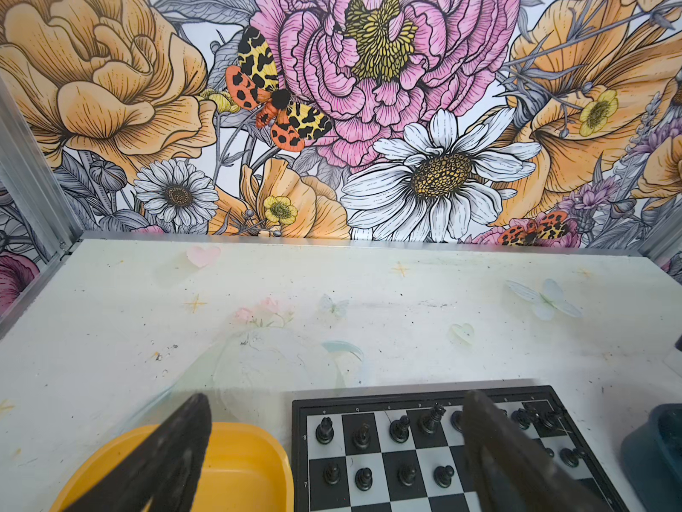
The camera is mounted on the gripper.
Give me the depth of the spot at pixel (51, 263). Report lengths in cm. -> 46.2 centimetres
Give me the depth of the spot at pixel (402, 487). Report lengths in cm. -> 27.2 centimetres
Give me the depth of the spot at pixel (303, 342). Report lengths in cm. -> 38.6 centimetres
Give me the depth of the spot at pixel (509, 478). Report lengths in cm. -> 8.0 centimetres
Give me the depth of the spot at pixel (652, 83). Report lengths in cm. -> 44.2 centimetres
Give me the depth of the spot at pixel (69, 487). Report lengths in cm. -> 20.6 centimetres
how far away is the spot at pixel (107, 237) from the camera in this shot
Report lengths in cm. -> 49.2 centimetres
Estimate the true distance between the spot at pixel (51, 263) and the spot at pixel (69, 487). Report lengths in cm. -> 40.5 centimetres
